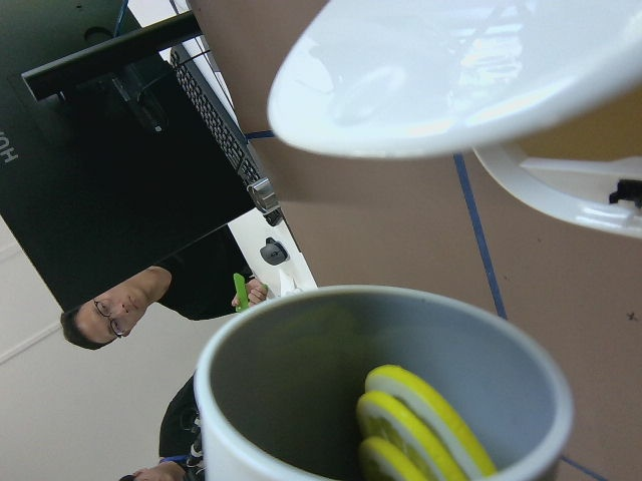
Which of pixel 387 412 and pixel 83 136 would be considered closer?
pixel 387 412

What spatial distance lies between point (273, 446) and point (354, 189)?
44.1 cm

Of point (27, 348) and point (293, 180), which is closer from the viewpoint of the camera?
point (293, 180)

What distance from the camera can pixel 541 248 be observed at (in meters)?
0.377

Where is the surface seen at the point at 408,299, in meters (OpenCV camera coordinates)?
(0.027, 0.019, 0.145)

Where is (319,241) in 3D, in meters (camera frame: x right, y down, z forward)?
(-0.004, 0.003, 0.710)

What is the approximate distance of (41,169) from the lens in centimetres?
64.9

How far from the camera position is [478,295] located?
1.553ft

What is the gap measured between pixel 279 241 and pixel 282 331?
40.43 inches

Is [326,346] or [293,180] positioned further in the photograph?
[293,180]

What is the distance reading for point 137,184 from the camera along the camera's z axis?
2.272 feet

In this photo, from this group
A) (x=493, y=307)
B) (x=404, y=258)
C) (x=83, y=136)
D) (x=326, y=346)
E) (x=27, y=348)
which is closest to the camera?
(x=326, y=346)

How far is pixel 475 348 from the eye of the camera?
13.7cm

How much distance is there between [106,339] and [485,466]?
5.144 ft

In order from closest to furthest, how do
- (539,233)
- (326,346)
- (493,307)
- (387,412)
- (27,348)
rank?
(387,412) < (326,346) < (539,233) < (493,307) < (27,348)

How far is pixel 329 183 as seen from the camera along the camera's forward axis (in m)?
0.593

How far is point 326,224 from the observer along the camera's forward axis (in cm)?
66.2

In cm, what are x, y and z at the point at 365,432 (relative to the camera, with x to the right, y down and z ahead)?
(1.2, 5.5, 13.2)

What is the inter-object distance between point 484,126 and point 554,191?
0.110m

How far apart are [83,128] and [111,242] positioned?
0.176 meters

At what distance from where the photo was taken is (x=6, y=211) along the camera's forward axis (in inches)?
24.45

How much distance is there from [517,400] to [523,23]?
9.6 cm

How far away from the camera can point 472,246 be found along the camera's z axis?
44.1cm
